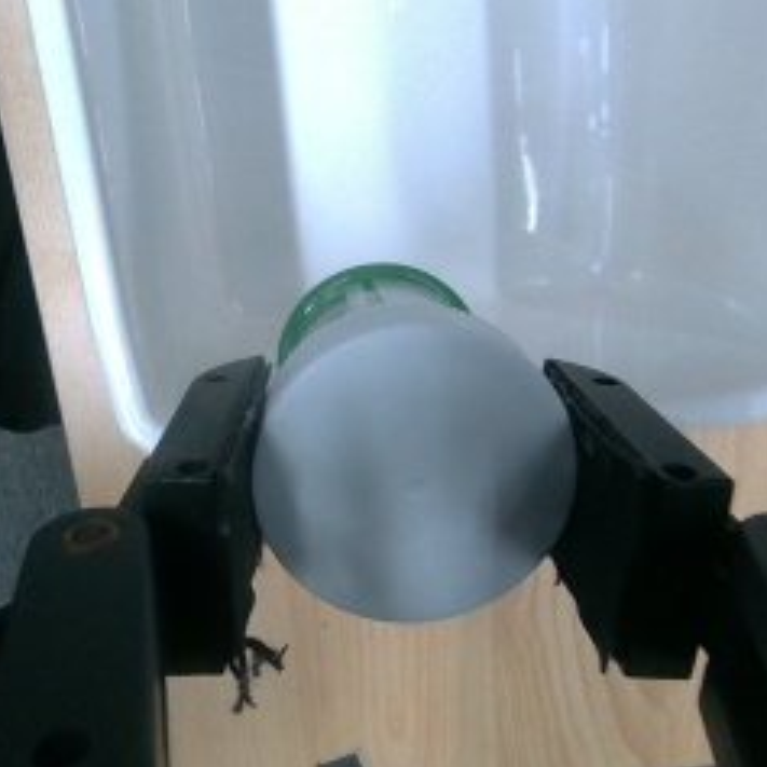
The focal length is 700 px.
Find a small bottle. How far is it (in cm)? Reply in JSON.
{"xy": [415, 448], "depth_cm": 8.7}
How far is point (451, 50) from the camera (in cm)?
25.1
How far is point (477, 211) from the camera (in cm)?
26.7
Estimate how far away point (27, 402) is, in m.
0.319
